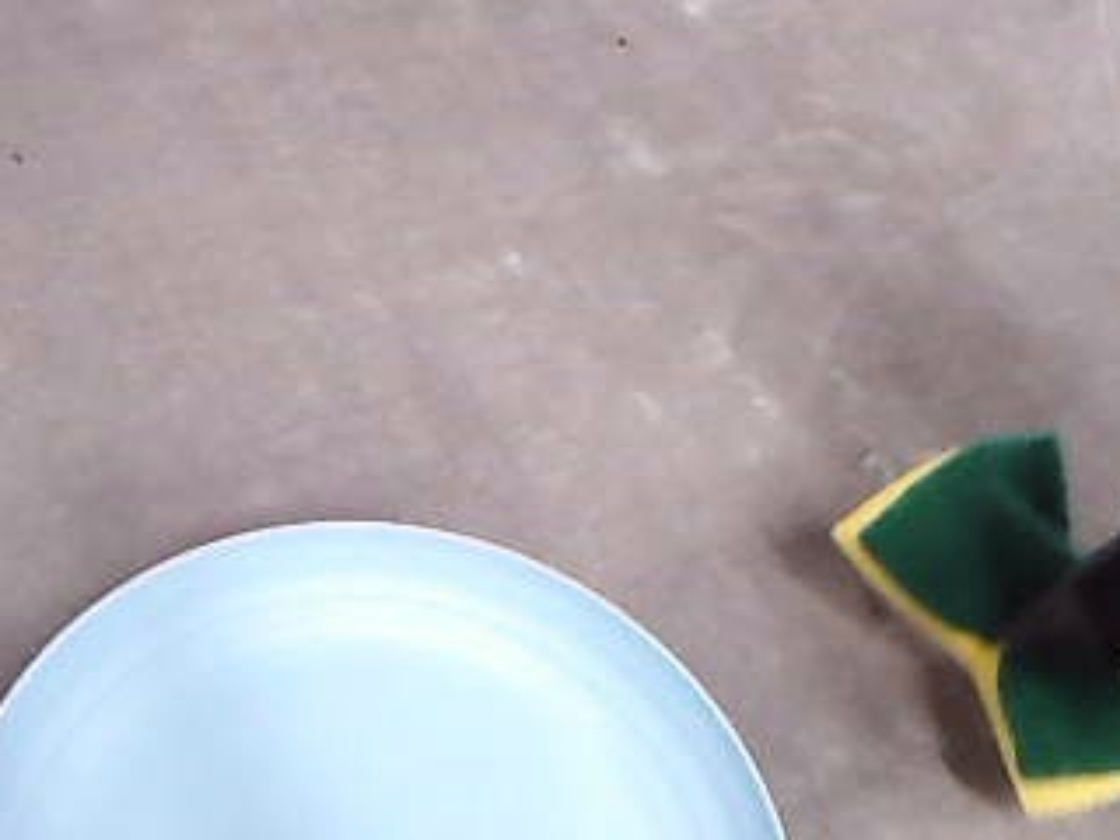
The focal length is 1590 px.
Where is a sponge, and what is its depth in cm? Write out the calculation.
Position in the image: (964, 544)
Edge pixels: (931, 460), (1101, 802)
Size in pixels = sqrt((1101 - 931)^2 + (802 - 460)^2) = 382 px
Actual size: about 10.6 cm
Distance = focal length * actual size / size in pixels = 1590 * 10.6 / 382 = 44.1 cm
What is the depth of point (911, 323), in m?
0.55
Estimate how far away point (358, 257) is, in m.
0.51
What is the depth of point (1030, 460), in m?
0.46
